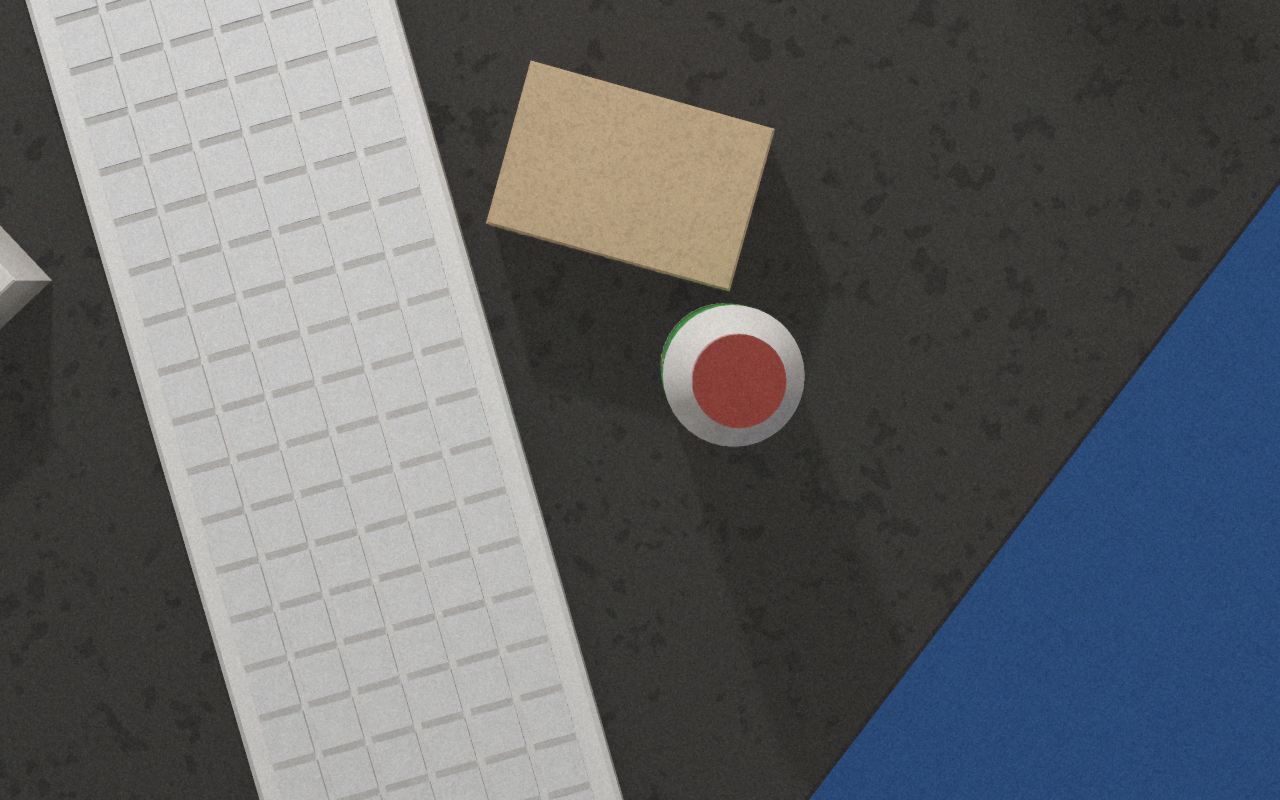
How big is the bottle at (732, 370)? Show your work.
True size ≈ 4.8 cm
Edge pixels: (713, 304), (753, 443)
Size in the image = √((753 - 713)² + (443 - 304)²) = 145 px
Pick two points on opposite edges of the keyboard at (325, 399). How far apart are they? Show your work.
True size ≈ 13.0 cm
Edge pixels: (157, 447), (495, 351)
Size in the image = √((495 - 157)² + (447 - 351)²) = 351 px
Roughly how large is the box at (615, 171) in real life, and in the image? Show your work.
True size ≈ 8.9 cm
Edge pixels: (508, 142), (751, 210)
Size in the image = √((751 - 508)² + (210 - 142)²) = 252 px
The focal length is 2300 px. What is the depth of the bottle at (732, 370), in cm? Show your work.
Depth = focal length × true size / size in the image = 2300 × 4.8 / 145 = 76.1 cm
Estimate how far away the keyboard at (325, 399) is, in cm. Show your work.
Depth = focal length × true size / size in the image = 2300 × 13.0 / 351 = 85.2 cm
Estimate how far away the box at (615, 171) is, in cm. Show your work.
Depth = focal length × true size / size in the image = 2300 × 8.9 / 252 = 81.2 cm
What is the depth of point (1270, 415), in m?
1.777
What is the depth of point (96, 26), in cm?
83.6
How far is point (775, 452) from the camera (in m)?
0.862
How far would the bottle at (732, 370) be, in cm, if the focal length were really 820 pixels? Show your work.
Depth = focal length × true size / size in the image = 820 × 4.8 / 145 = 27.1 cm
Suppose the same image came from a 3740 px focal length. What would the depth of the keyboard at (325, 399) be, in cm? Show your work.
Depth = focal length × true size / size in the image = 3740 × 13.0 / 351 = 138.5 cm
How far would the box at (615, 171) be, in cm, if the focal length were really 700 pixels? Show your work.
Depth = focal length × true size / size in the image = 700 × 8.9 / 252 = 24.7 cm
